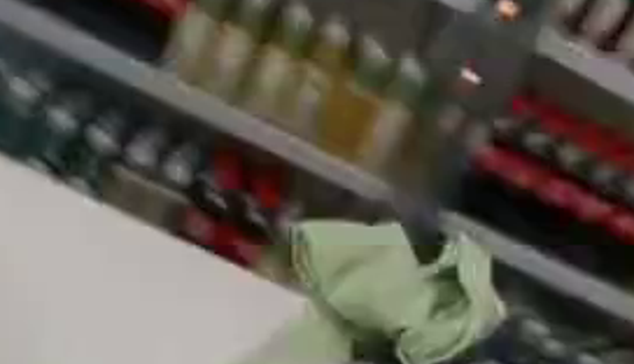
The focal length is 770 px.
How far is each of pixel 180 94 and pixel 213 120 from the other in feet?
0.22

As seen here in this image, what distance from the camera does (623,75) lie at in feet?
4.31

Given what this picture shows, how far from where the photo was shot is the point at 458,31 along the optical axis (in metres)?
1.33

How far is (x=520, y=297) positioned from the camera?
1.57 m

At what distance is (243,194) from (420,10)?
527 millimetres

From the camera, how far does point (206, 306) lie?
557mm

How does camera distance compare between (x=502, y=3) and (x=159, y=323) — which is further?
(x=502, y=3)

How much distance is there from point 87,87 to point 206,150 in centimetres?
26.5

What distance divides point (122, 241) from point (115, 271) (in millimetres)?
49

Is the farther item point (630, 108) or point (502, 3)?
point (630, 108)

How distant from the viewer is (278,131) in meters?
1.33

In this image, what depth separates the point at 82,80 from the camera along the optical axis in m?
1.52

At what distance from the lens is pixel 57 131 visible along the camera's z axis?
4.364 ft

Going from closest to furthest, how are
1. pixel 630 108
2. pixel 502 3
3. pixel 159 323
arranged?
1. pixel 159 323
2. pixel 502 3
3. pixel 630 108

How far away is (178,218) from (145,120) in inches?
9.91

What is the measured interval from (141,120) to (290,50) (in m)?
0.38

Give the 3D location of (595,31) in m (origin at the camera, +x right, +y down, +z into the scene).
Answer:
(0.496, -0.267, 1.330)

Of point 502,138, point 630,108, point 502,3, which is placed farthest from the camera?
point 630,108

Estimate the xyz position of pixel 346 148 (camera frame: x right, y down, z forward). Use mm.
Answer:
(54, -60, 1358)

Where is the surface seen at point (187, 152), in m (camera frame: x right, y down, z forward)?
(-0.238, -0.055, 1.449)

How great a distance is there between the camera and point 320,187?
1.55m

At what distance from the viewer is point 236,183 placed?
1.38m
